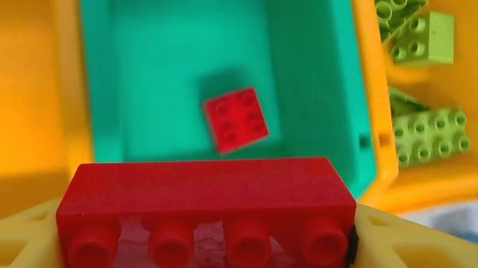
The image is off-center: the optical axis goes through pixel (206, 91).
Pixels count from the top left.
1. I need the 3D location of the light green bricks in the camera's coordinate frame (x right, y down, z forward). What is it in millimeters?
(130, -59, 237)
